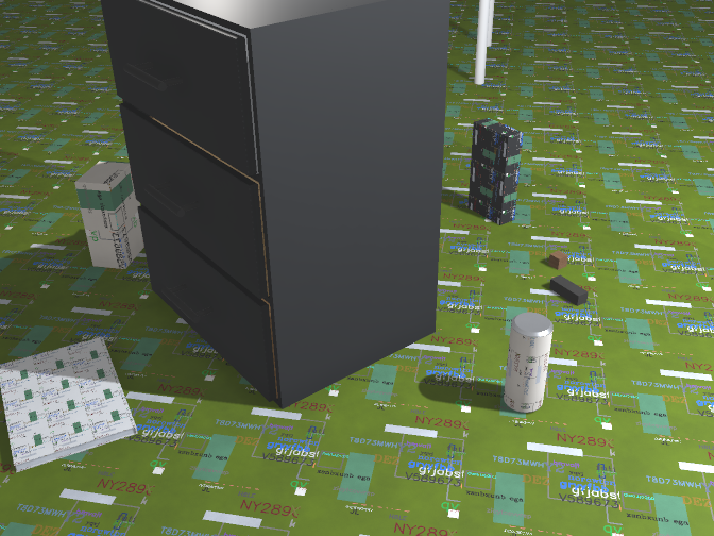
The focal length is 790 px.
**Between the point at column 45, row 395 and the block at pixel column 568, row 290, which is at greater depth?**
the block at pixel column 568, row 290

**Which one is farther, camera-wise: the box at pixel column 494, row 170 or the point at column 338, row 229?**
the box at pixel column 494, row 170

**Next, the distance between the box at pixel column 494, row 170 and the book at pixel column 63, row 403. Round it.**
34 inches

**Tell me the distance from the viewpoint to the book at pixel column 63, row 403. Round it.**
43 inches

